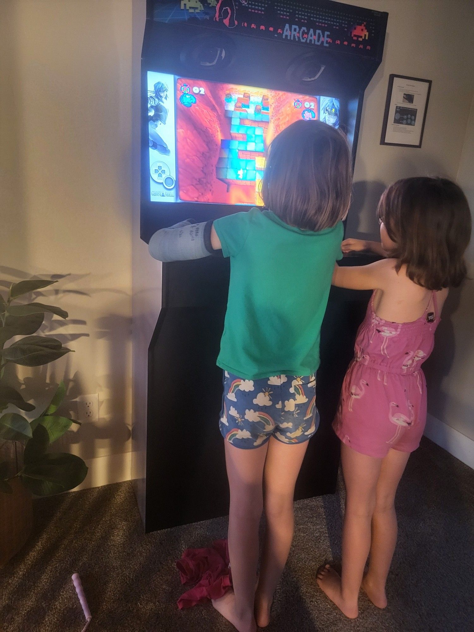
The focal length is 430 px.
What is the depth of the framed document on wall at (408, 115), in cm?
202.1
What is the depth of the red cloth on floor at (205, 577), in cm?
148.1
